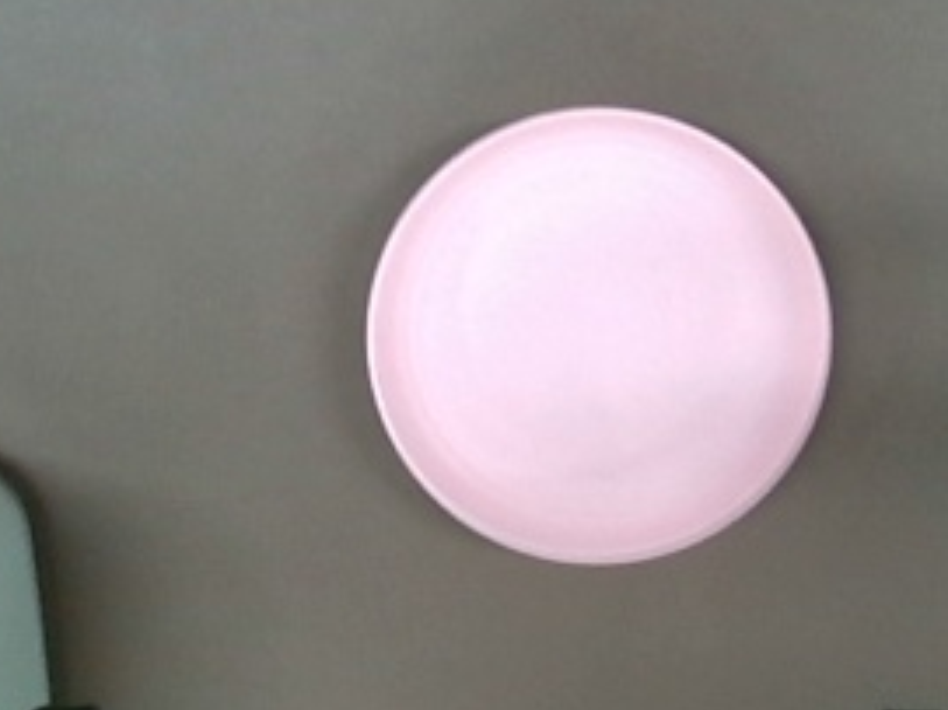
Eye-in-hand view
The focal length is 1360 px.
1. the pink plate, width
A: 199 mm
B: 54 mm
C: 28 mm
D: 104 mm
A: 199 mm
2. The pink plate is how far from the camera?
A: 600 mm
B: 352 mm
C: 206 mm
A: 600 mm
